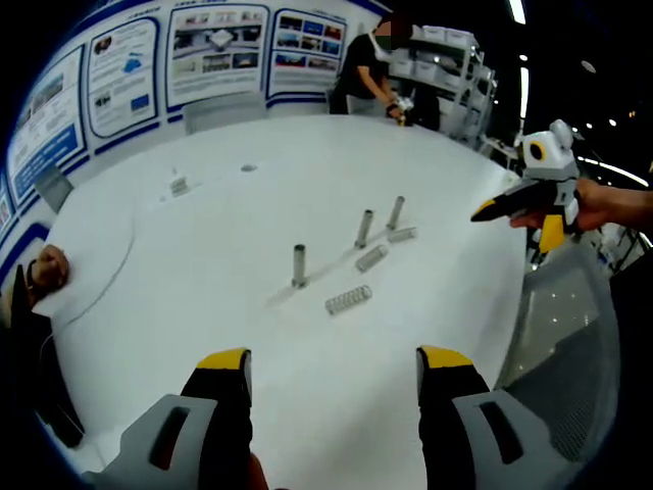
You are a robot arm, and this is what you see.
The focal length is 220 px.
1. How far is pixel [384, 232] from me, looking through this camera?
33.6 centimetres
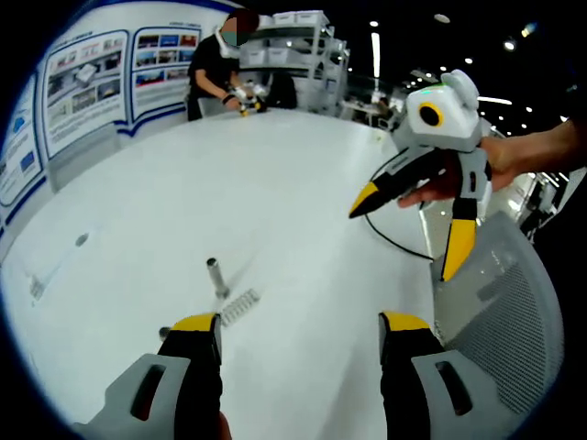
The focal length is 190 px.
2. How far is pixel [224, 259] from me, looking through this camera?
23.6 centimetres
